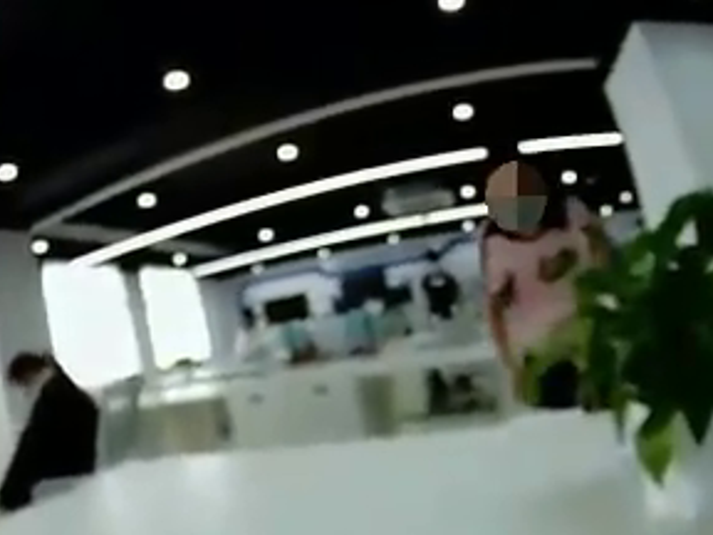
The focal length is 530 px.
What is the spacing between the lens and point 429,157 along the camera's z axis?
4841 millimetres

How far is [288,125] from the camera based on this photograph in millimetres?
3835

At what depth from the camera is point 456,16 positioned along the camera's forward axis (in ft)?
9.538

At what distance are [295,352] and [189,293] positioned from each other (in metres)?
1.136

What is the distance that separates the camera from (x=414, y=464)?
880 mm

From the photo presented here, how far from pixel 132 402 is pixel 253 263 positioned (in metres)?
2.930

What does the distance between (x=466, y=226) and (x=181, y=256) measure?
2.787 meters

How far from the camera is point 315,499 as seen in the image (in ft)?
2.487

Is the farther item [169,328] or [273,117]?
[169,328]

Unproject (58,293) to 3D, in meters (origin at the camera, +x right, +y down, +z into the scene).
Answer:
(-2.696, 0.142, 4.256)

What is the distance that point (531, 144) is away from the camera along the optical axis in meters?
4.575

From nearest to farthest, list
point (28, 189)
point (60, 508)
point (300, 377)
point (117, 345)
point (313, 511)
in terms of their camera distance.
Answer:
1. point (313, 511)
2. point (60, 508)
3. point (300, 377)
4. point (28, 189)
5. point (117, 345)

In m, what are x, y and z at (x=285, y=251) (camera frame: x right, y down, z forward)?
(-0.654, -0.151, 4.924)

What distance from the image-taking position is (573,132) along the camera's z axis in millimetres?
4494

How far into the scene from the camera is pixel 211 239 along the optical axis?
485.9 cm

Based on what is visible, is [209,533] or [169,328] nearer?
[209,533]

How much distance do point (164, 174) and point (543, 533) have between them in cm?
400.0

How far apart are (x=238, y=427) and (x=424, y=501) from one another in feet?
7.756

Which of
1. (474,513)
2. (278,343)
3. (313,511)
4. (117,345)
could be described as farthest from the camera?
(278,343)

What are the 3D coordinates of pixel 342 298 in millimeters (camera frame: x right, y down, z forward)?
(-131, 296, 5025)

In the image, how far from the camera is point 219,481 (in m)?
0.928

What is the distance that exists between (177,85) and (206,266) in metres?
2.249

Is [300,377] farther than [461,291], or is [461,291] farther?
[461,291]
